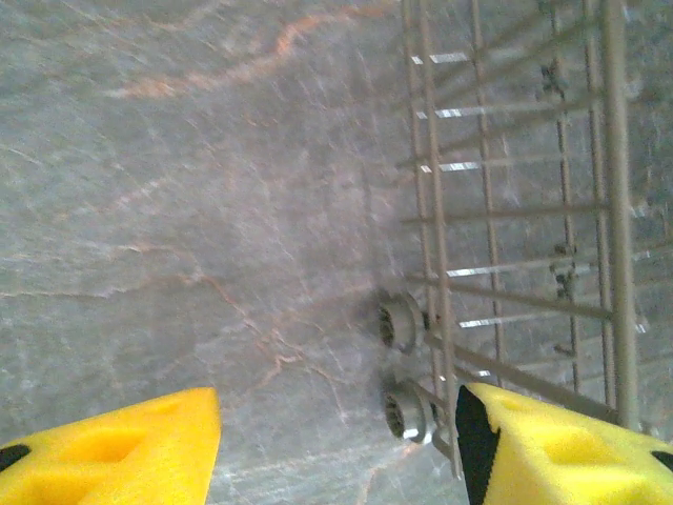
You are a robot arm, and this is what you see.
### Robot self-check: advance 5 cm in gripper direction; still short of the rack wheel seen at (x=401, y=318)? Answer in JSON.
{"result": true}

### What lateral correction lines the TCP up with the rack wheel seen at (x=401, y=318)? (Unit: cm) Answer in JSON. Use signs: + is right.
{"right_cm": 3.6}

